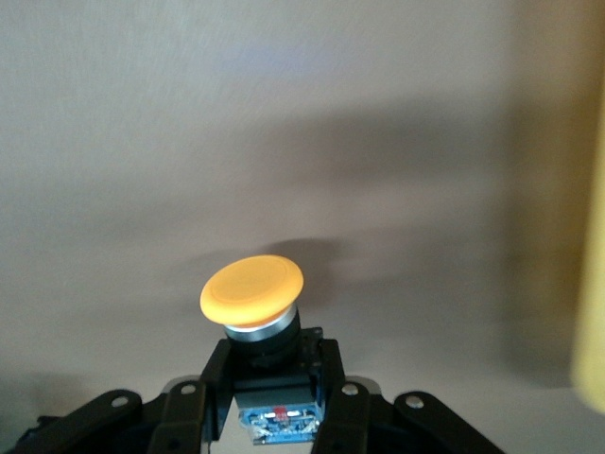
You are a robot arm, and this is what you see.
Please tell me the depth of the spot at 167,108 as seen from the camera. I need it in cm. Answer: Its depth is about 15.4 cm.
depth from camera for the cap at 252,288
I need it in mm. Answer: Depth: 147 mm.
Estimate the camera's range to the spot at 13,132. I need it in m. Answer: The spot at 13,132 sits about 0.160 m away.
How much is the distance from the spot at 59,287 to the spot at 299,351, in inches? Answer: Estimated: 5.2 in.
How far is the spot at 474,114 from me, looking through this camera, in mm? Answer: 151 mm or so.
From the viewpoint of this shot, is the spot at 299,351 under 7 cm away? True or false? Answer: False.
